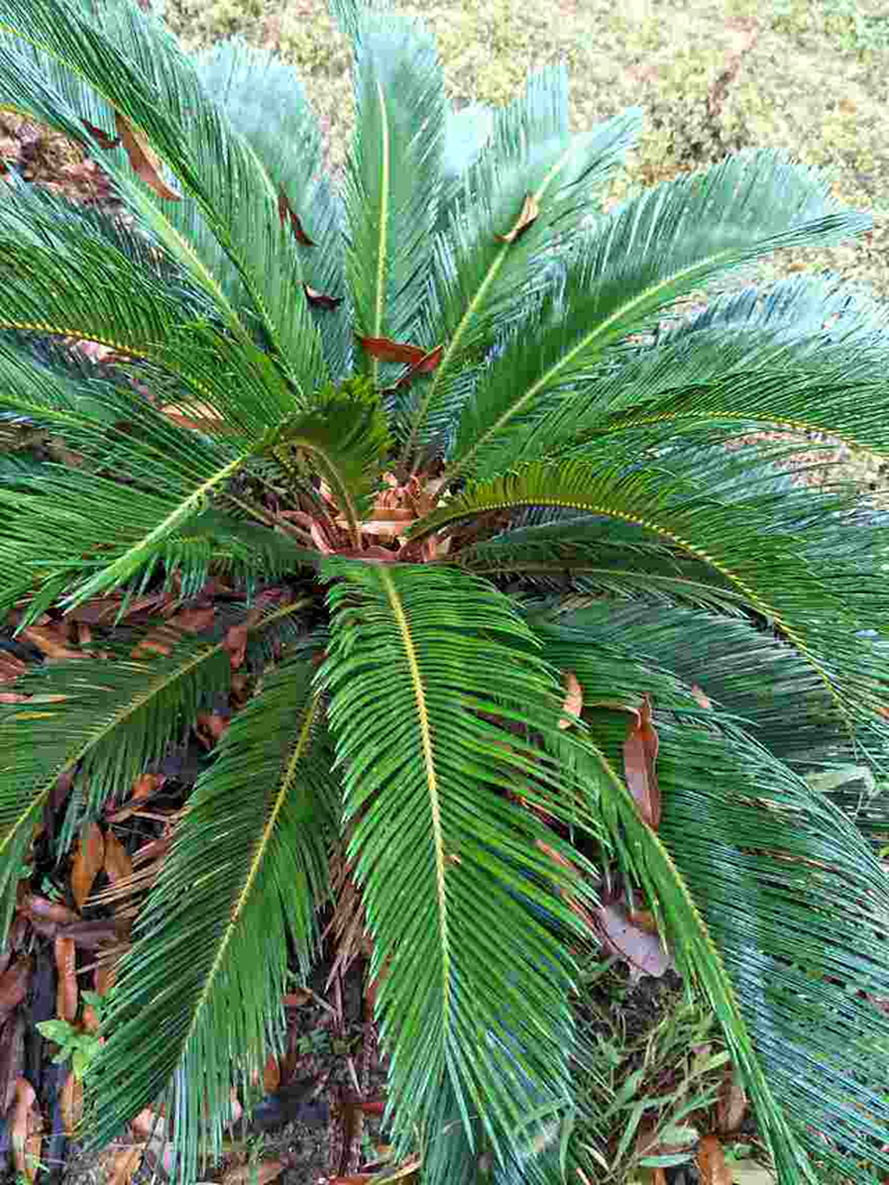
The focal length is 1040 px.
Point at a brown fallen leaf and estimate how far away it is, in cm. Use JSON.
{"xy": [643, 764], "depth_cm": 89.6}
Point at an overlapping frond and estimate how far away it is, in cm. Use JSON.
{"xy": [221, 927], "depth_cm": 85.8}
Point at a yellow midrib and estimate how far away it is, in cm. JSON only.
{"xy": [429, 777], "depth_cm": 81.1}
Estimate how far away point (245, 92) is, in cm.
123.4
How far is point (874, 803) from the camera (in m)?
1.00
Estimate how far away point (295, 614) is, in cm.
110.9
